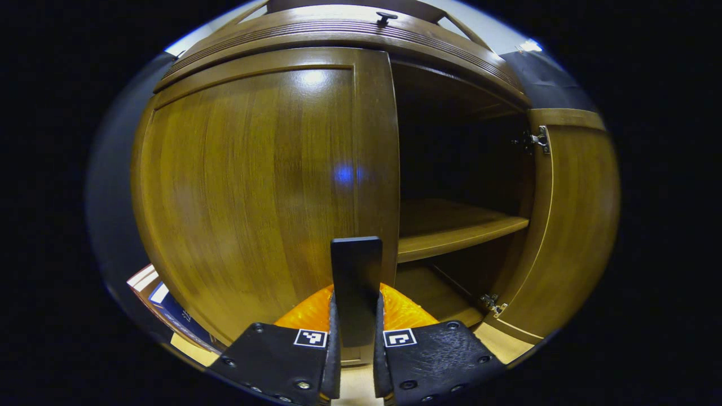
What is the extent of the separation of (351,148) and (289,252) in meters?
0.10

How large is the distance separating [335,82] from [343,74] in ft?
0.04

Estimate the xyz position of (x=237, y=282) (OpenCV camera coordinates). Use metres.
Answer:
(-0.110, 0.078, 0.121)

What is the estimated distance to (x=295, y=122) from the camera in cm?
10.7

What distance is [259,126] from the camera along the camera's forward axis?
0.10 meters

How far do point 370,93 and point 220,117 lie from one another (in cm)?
11.5

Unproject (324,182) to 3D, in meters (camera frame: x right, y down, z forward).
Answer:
(-0.025, -0.018, 0.124)

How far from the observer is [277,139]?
107mm

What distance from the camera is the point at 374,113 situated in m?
0.11

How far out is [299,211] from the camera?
12.4 cm

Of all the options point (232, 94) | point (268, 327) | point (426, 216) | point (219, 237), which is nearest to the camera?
point (268, 327)

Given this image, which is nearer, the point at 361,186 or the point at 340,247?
the point at 340,247

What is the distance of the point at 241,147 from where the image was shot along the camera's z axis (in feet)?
0.33

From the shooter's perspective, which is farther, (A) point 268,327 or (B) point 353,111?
(B) point 353,111

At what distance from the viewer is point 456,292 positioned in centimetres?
37.2

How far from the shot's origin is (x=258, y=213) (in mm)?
115

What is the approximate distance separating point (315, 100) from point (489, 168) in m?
0.32
